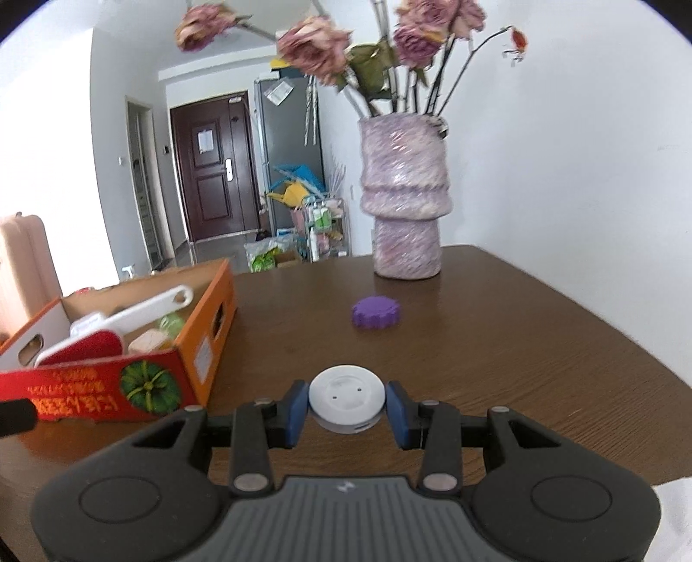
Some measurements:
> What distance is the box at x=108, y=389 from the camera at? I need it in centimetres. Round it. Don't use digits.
Twenty-two centimetres.
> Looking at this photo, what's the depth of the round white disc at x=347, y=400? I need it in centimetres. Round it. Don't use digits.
Fourteen centimetres.
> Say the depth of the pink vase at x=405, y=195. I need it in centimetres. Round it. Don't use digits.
Forty-one centimetres.
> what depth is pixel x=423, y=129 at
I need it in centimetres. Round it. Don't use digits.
Thirty-seven centimetres.
